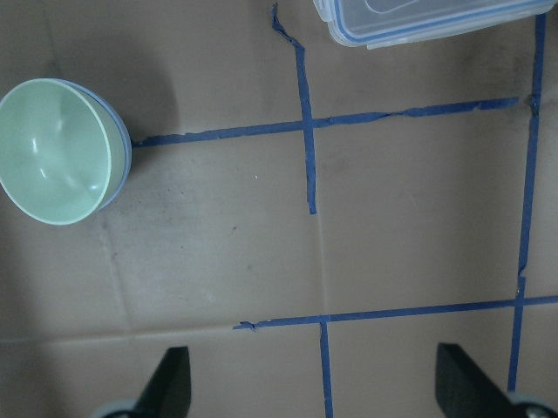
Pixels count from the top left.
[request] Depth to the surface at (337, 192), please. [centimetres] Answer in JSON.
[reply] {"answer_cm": 45.0}
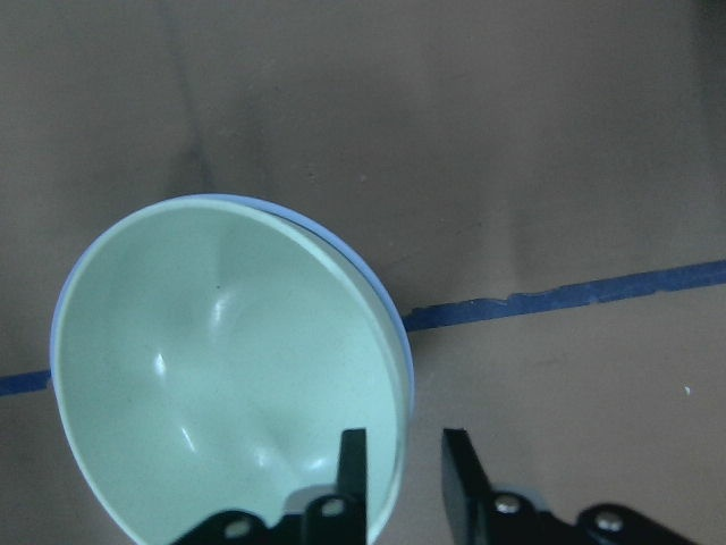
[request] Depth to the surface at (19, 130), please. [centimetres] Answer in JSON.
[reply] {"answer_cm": 23.4}
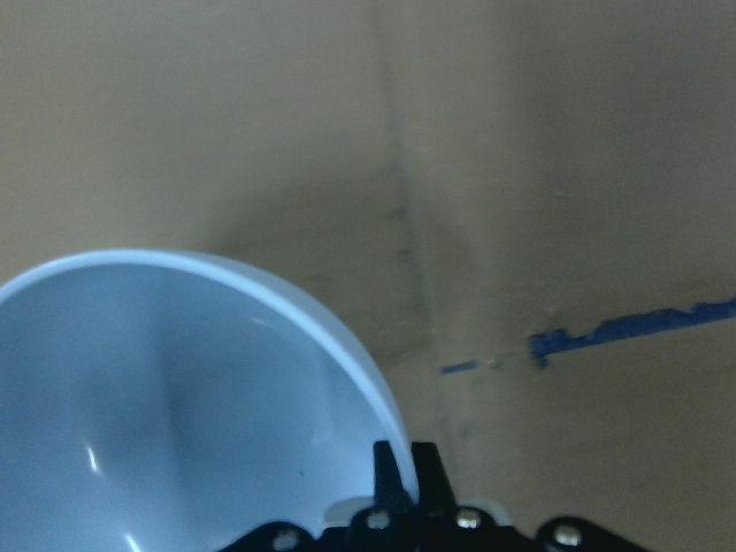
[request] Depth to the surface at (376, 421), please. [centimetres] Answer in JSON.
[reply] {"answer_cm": 17.0}
